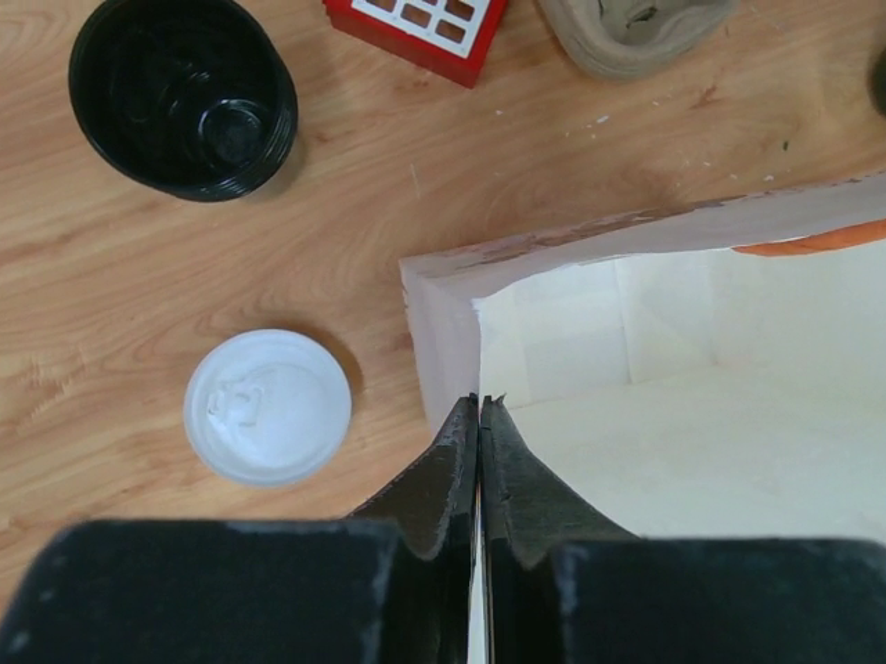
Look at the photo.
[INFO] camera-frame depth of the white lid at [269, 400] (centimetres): 35.6
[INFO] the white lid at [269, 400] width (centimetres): 9.3
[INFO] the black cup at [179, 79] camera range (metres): 0.310
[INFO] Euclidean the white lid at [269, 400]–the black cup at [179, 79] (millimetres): 181
